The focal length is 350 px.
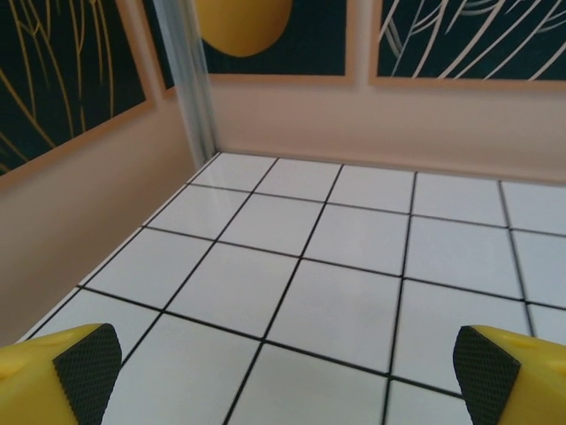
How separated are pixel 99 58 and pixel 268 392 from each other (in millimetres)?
393

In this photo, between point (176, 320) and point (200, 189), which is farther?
point (200, 189)

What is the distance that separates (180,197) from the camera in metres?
0.472

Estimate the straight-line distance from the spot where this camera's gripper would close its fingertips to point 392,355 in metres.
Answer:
0.202

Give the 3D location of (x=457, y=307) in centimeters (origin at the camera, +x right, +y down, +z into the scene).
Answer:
(14.9, 7.8, 29.3)

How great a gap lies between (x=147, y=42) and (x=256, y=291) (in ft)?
1.197

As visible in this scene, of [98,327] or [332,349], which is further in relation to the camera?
[332,349]

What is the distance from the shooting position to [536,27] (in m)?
0.372

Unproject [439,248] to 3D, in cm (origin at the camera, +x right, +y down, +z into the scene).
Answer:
(16.0, 3.4, 35.1)

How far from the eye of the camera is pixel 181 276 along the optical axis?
35.0cm

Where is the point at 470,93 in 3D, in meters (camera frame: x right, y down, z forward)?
(0.233, -0.149, 0.428)

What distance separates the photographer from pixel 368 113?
487 mm

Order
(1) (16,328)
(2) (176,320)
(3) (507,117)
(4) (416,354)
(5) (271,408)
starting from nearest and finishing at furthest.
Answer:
1. (5) (271,408)
2. (4) (416,354)
3. (2) (176,320)
4. (1) (16,328)
5. (3) (507,117)

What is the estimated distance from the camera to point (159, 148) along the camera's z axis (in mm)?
504

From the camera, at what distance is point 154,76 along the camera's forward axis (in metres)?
0.481

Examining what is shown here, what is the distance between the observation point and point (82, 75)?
14.97 inches

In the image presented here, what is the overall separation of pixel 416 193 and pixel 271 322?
0.821ft

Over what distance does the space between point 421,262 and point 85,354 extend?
31.6 cm

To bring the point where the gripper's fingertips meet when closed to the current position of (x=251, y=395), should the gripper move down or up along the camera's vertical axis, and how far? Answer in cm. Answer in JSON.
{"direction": "down", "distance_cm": 9.4}

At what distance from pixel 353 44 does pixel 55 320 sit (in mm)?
452

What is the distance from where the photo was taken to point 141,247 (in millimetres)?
392

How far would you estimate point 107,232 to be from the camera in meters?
0.425

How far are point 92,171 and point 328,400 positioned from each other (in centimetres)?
34.5

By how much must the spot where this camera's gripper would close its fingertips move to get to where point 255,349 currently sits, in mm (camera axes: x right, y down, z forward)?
(-22, 73, 184)

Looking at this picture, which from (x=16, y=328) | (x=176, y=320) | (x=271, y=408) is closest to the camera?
(x=271, y=408)

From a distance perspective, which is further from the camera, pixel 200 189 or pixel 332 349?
pixel 200 189

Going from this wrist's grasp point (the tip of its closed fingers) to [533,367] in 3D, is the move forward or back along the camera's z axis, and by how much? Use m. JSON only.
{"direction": "back", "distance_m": 0.027}
